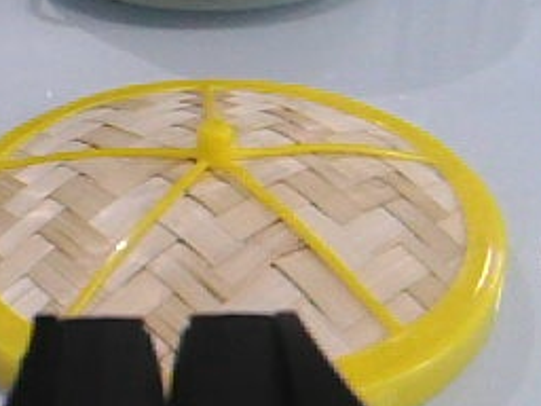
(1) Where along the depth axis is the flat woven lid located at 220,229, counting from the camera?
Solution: 373 millimetres.
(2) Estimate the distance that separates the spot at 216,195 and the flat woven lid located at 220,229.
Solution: 18 millimetres.
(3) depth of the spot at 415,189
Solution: 419 millimetres.
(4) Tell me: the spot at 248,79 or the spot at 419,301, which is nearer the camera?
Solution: The spot at 419,301.
